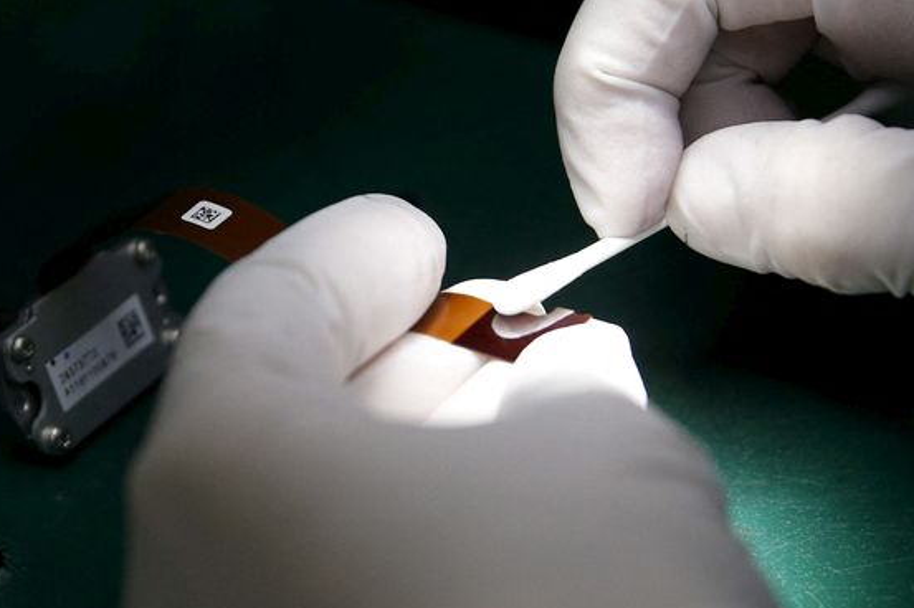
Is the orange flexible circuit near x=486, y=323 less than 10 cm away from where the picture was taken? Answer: No.
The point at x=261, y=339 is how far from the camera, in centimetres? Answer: 28.4 cm.
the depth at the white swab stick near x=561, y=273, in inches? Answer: 12.7 in.
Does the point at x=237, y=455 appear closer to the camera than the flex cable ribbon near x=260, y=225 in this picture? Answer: Yes.
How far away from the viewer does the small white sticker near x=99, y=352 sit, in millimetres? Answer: 325 mm.
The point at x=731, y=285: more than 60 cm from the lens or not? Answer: No.
